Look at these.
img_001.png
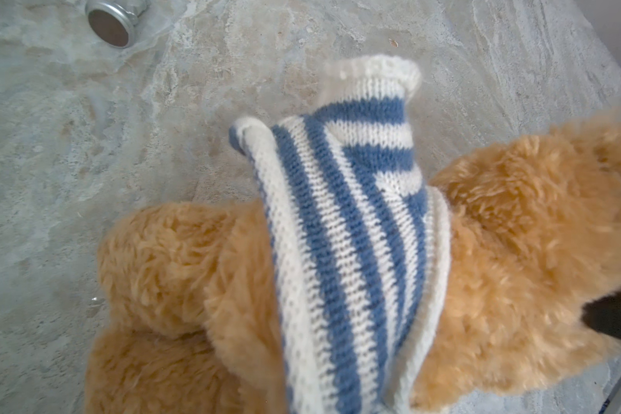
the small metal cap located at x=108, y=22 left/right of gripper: left
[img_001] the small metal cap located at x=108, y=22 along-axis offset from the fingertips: 177 mm
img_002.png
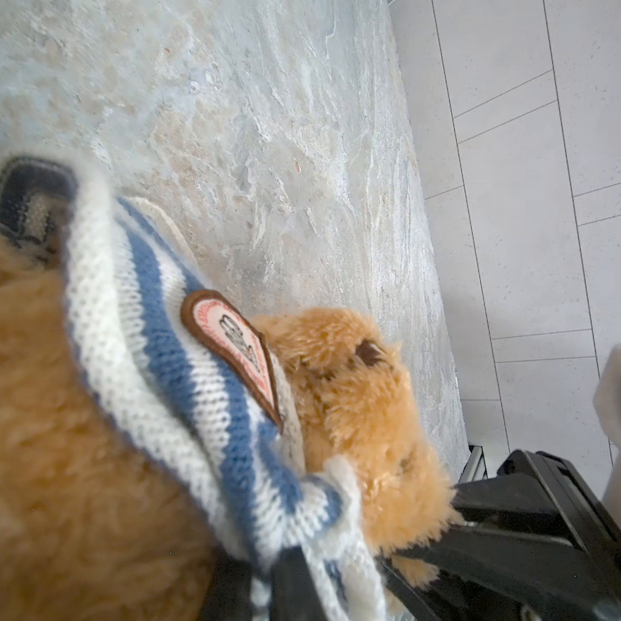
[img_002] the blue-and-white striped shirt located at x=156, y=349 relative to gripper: 21 mm to the left; 52 mm up; 2 mm forward
